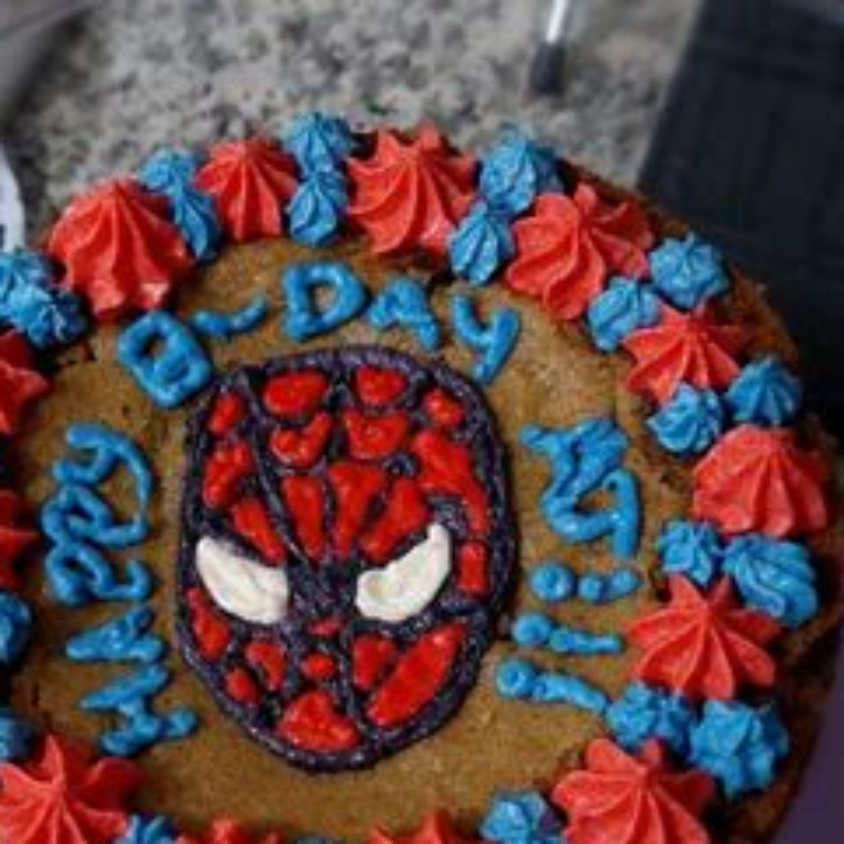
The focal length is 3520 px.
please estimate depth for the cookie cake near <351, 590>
709 millimeters
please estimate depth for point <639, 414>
723 millimeters
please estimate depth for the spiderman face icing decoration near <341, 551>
712 millimeters
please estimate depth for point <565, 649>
701 millimeters
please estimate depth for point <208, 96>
805 millimeters
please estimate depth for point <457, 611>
706 millimeters
